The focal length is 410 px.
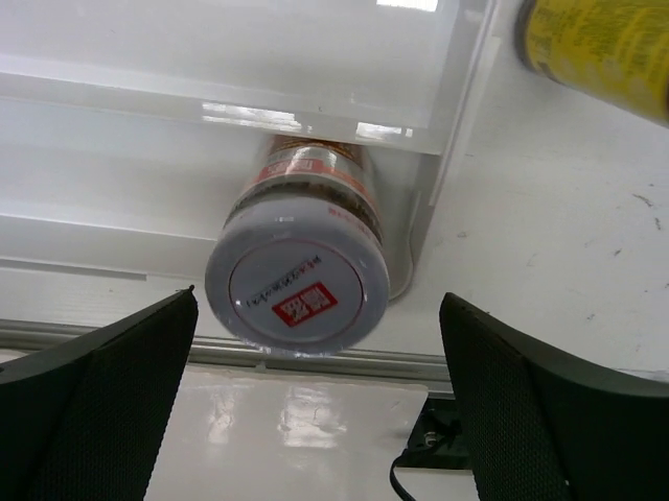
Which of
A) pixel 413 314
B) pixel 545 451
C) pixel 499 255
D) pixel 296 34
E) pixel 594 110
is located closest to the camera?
pixel 545 451

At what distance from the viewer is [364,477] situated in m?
0.406

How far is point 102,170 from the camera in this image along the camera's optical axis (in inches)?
8.46

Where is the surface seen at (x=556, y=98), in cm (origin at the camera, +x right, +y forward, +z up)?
(10.9, 19.9, 7.8)

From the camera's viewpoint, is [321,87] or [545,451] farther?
[321,87]

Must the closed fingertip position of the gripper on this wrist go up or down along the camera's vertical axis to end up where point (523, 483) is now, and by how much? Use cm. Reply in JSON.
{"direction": "down", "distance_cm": 3.2}

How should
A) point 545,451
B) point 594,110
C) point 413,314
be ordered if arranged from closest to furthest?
1. point 545,451
2. point 594,110
3. point 413,314

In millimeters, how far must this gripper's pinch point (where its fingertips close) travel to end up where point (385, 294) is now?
27

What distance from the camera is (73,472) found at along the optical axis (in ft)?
0.266

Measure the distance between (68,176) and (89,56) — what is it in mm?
67

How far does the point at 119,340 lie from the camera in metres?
0.097

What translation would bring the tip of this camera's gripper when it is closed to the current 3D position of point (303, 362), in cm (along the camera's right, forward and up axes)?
(-1.8, 16.9, -6.6)

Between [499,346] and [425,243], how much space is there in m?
0.107

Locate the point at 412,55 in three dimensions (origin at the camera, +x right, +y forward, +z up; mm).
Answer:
(35, 183, 90)

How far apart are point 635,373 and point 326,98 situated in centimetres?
32.0

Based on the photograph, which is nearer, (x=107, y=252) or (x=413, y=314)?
(x=107, y=252)

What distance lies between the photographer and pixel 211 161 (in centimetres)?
21.2

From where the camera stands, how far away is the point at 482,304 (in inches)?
10.94

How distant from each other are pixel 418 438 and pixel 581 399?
33.3 centimetres

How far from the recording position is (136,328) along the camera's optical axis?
4.17 inches

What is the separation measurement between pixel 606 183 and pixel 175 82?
23.2cm

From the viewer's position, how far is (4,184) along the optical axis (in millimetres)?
219

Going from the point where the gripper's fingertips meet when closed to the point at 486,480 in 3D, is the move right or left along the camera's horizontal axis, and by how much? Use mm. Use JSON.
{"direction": "right", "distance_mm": 46}

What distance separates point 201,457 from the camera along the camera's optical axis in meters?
0.382

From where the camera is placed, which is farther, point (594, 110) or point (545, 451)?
point (594, 110)

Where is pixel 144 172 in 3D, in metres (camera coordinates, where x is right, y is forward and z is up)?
(-0.100, 0.215, 0.045)

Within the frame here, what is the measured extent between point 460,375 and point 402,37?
0.143 m
